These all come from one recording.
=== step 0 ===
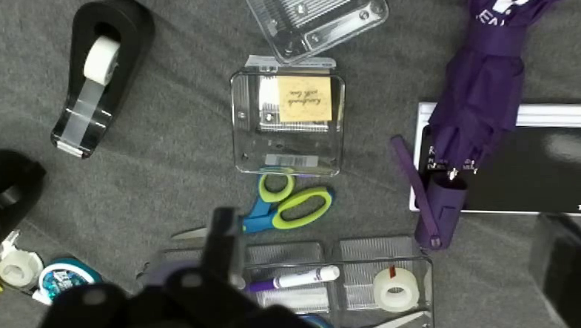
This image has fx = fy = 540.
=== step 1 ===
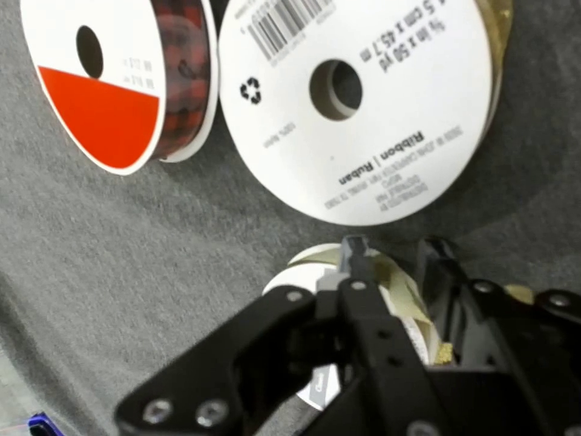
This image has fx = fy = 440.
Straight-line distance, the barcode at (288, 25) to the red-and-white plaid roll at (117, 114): 76 millimetres.
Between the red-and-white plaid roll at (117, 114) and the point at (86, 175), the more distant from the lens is the point at (86, 175).
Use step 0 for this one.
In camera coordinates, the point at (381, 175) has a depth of 575 millimetres.
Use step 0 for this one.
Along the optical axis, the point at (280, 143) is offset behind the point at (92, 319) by 425 millimetres.
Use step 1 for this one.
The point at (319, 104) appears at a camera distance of 151 millimetres.
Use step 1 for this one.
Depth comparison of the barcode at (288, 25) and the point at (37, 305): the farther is the point at (37, 305).
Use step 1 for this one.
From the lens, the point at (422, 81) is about 128 millimetres away.
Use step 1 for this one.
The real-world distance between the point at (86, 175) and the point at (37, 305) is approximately 154 millimetres.
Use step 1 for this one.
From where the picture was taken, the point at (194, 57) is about 154 millimetres away.
